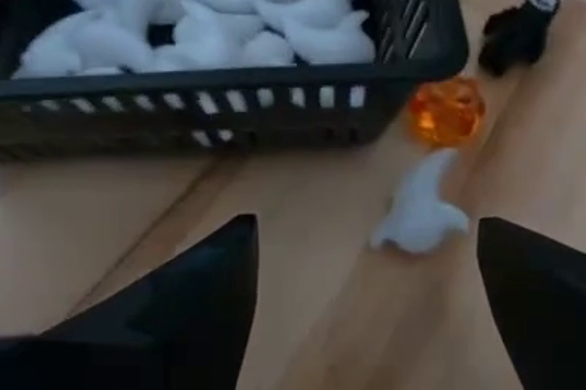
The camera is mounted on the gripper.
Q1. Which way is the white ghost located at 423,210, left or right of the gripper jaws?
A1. right

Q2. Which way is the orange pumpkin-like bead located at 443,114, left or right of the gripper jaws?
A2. right

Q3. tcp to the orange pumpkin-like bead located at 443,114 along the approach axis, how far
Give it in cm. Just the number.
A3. 4.8

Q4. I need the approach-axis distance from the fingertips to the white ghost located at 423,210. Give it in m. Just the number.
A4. 0.025

